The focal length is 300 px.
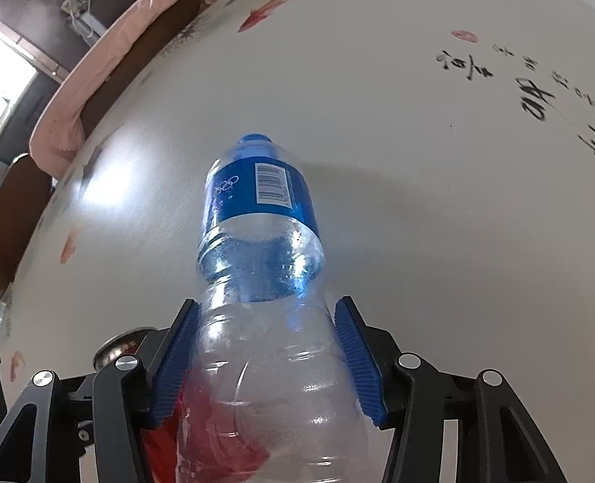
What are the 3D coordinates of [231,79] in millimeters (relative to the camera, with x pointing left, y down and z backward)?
(67, -173, -280)

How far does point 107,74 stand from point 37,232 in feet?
1.100

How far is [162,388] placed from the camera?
2.77 inches

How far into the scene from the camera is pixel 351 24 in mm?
240

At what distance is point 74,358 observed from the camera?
0.829ft

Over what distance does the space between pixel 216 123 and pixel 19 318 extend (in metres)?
0.513

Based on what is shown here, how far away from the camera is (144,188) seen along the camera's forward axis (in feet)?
0.919

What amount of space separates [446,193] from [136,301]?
25.9 cm

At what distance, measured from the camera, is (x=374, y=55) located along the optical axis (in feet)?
0.711

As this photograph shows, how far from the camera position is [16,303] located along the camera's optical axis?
0.379 m

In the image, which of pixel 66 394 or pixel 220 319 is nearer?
pixel 66 394

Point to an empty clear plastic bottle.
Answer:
(264, 303)

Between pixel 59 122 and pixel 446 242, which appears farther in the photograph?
pixel 59 122

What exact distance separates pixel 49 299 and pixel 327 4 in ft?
1.757

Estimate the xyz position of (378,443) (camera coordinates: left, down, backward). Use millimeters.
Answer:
(-47, 109, -130)

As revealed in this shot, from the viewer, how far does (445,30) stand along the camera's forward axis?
0.644 feet

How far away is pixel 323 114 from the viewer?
0.715ft
